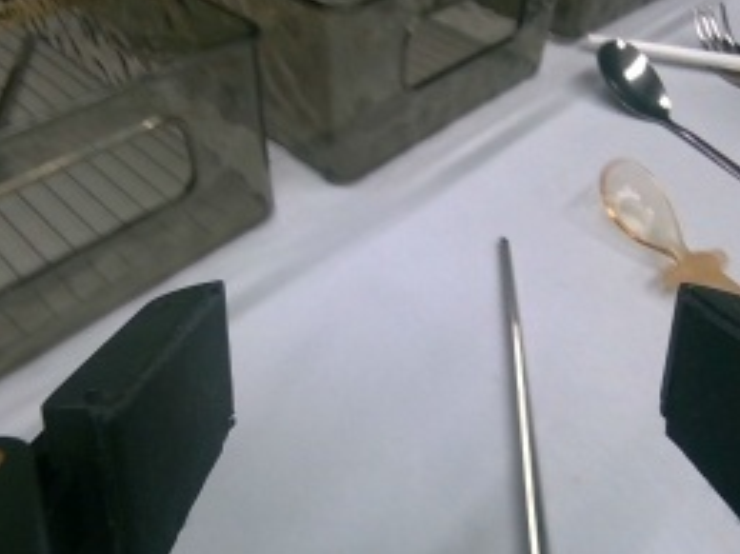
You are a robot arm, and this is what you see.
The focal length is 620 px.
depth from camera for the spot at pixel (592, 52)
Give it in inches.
Somewhere near 13.8 inches.

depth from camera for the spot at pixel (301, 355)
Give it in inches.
Somewhere near 8.2 inches.

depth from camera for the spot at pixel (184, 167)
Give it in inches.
Somewhere near 10.6 inches.

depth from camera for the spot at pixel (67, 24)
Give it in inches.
Somewhere near 12.3 inches.

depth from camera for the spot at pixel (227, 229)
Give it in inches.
Somewhere near 9.3 inches.

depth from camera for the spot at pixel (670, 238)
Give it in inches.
Somewhere near 9.6 inches.

